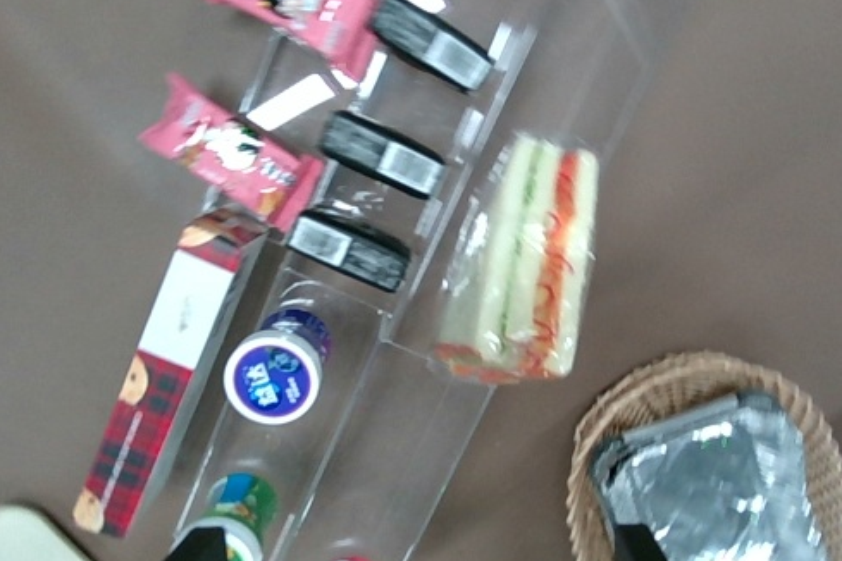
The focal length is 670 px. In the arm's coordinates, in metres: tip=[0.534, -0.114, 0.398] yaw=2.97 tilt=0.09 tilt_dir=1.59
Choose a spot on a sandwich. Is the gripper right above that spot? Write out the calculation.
Sandwich: at (524, 258)
Spot straight below the gripper: (445, 318)
Error right in the picture ≈ 0.041 m
Error up in the picture ≈ 0.034 m
Picture right, in the arm's axes = (cos(yaw), sin(yaw)) = (cos(2.97), sin(2.97)) = (-0.985, 0.171)
Picture up, in the arm's axes = (-sin(yaw), cos(yaw)) = (-0.171, -0.985)
Move = error right × picture right + error up × picture up = 0.041 × (-0.985, 0.171) + 0.034 × (-0.171, -0.985) = (-0.046, -0.026) m
Goal = tip + move = (0.534, -0.114) + (-0.046, -0.026) = (0.488, -0.140) m
Length of the move = √((-0.046)² + (-0.026)²) = 0.053 m
Lined up (within 0.02 m)? 0.053 ≥ 0.02, so no
